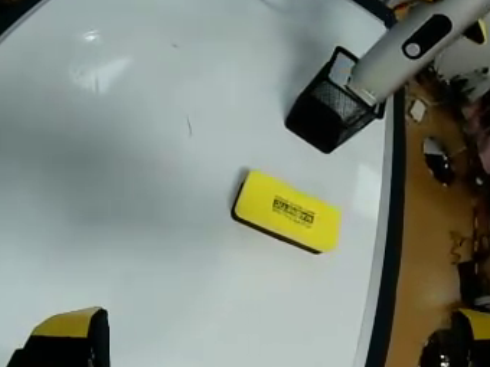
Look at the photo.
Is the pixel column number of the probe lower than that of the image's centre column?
no

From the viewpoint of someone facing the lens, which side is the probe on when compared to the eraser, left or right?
left

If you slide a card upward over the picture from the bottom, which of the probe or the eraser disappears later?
the probe

